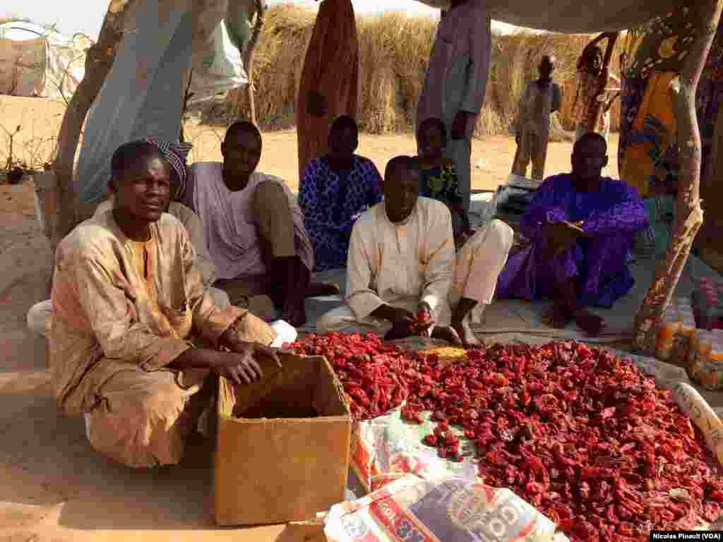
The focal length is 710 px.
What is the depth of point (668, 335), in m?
4.332
